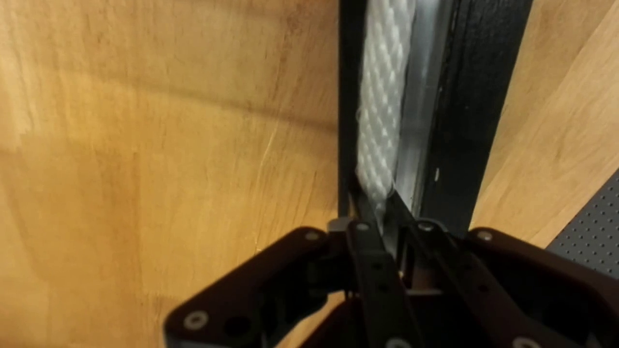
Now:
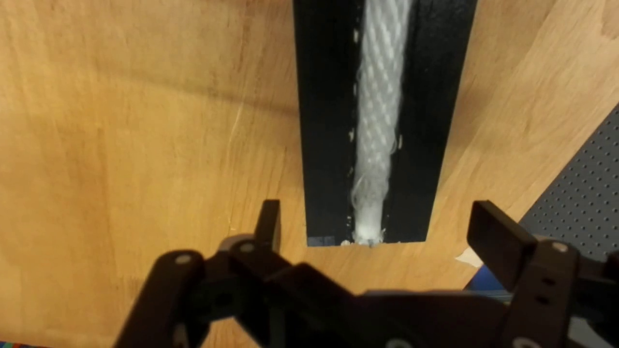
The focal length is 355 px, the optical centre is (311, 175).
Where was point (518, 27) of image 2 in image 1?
[552, 59]
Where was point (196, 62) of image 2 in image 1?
[233, 91]
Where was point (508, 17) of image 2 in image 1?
[541, 50]
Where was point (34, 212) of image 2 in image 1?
[67, 230]
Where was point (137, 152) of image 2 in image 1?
[170, 175]
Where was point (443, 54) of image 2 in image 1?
[485, 93]
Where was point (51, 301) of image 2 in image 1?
[76, 316]
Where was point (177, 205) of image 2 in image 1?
[206, 225]
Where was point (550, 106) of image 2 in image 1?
[582, 135]
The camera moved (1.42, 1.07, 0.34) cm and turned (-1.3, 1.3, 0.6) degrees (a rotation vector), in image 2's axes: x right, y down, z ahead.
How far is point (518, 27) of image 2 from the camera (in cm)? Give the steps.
Same point in image 1: (552, 59)
Lens distortion: small
With the camera's turn undone = (552, 59) rotated by (1.3, -1.3, -0.6) degrees = (541, 49)
Parallax in x = 541 - 518 = 23 px
Pixels from centre = 541 - 311 = 230 px
Depth = (focal length × move right - pixels from centre × move ahead) / parallax = (355 × 1.42 - 230 × 0.34) / 23 = (504.1 - 78.2) / 23 = 425.9 / 23 = 18.5 cm
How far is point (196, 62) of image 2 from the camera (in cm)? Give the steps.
Same point in image 1: (233, 91)
Lens distortion: small
With the camera's turn undone = (233, 91) rotated by (1.3, -1.3, -0.6) degrees = (223, 83)
Parallax in x = 223 - 196 = 27 px
Pixels from centre = 223 - 311 = -88 px
Depth = (focal length × move right - pixels from centre × move ahead) / parallax = (355 × 1.42 - (-88) × 0.34) / 27 = (504.1 - (-29.92)) / 27 = 534.02 / 27 = 19.8 cm
